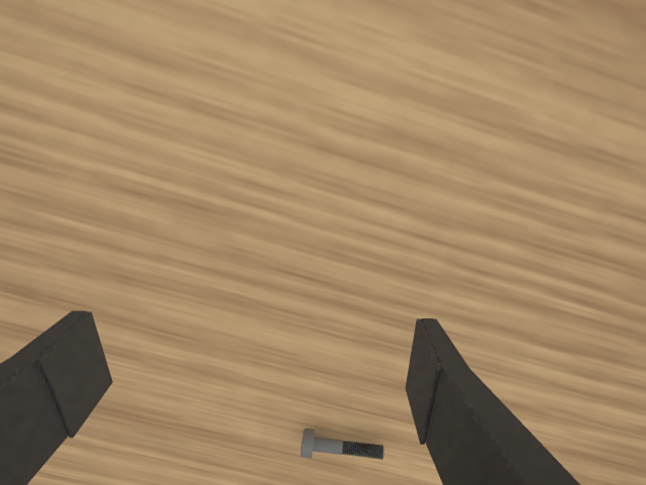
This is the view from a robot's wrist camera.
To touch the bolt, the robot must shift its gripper 2 centimetres to the right, 8 centimetres down and 3 centimetres forward.
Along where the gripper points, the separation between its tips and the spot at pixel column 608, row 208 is 4 centimetres.
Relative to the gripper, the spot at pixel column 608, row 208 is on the right.
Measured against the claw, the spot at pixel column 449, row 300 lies right.
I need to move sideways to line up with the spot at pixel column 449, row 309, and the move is 7 centimetres to the right.
